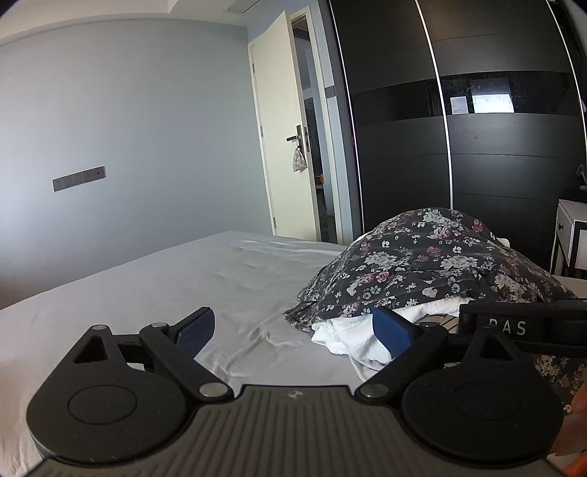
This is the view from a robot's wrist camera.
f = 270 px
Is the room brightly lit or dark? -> Brightly lit
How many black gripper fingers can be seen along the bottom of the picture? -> Two
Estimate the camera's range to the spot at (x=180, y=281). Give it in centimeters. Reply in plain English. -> The z-distance from the camera to the spot at (x=180, y=281) is 86 centimetres.
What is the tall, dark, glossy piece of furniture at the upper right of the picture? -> A wardrobe or cabinet
